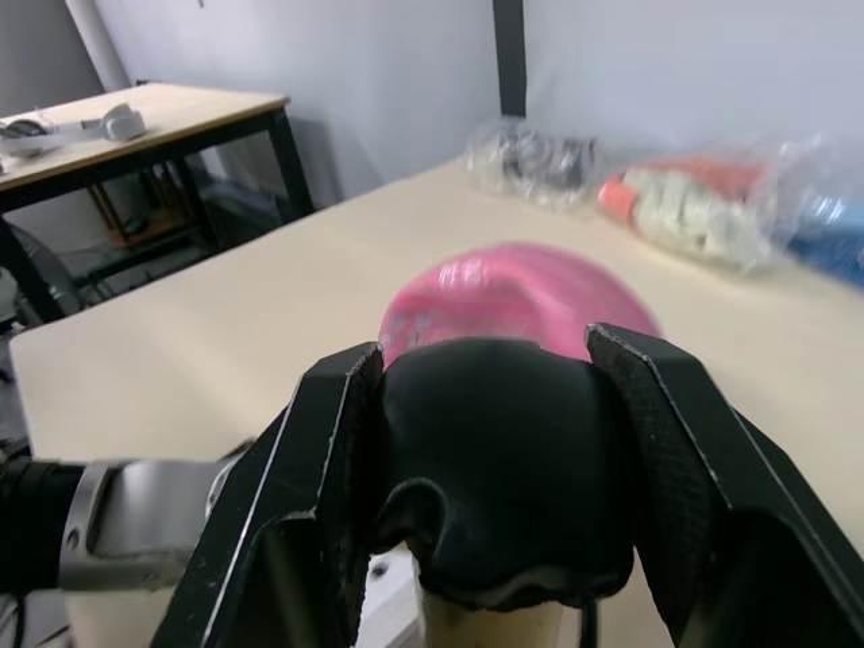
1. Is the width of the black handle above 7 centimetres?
no
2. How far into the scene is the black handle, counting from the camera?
6.6 centimetres
